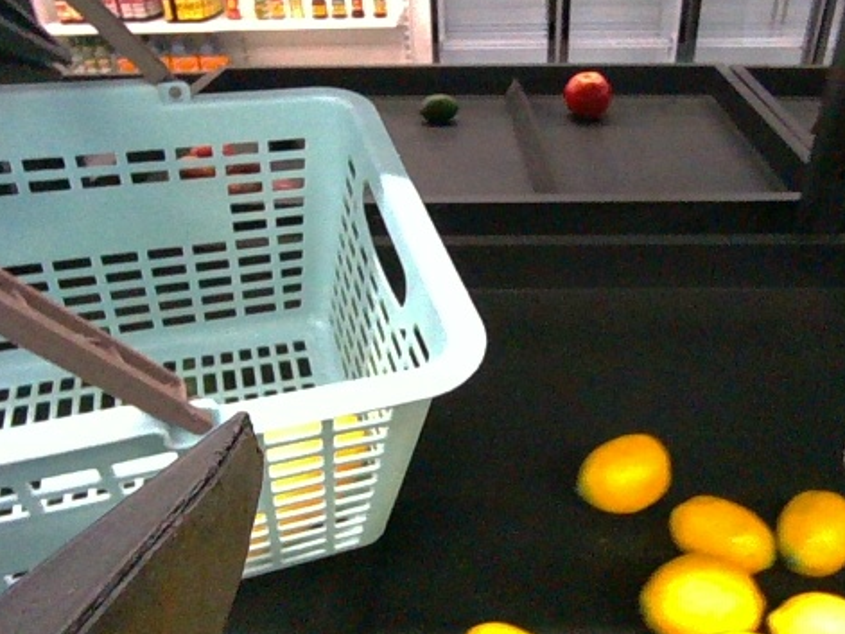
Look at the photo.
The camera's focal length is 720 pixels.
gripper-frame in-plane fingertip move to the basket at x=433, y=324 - Left: 1.2 inches, down: 4.9 inches
